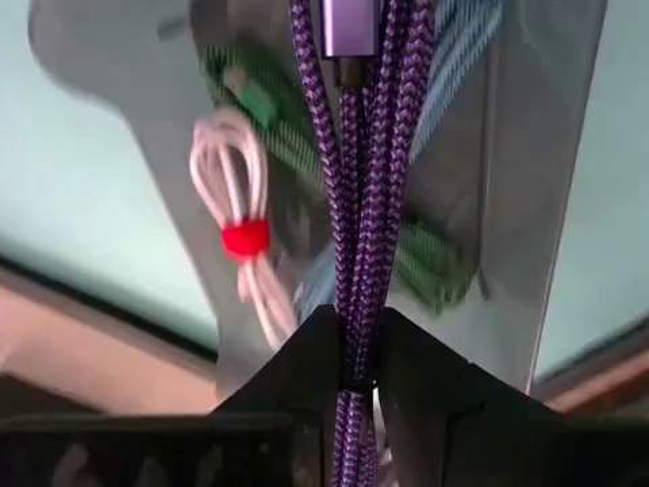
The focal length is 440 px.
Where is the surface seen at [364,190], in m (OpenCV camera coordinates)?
(0.008, -0.011, 0.092)

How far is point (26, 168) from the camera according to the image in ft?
0.79

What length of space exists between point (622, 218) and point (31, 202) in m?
0.31

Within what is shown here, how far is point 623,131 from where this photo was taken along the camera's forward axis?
175 mm

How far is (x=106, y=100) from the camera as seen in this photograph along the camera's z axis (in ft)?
0.68

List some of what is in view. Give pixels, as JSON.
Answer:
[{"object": "red tie", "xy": [246, 241]}, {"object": "teal cable", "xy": [456, 61]}, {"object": "purple braided cable", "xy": [354, 177]}, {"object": "green cable", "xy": [267, 100]}]

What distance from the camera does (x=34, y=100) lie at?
0.21 metres

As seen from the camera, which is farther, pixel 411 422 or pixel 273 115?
pixel 273 115

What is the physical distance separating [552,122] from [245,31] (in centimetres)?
13.2

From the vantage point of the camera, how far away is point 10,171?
243 millimetres

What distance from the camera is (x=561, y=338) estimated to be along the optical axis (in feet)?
0.82

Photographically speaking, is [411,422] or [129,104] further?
[129,104]

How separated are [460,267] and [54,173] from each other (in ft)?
0.74

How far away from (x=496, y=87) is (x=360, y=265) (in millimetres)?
124

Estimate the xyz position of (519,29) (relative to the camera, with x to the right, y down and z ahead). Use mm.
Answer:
(72, -79, 161)

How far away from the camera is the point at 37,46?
0.20 m

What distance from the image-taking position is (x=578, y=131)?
0.18 meters
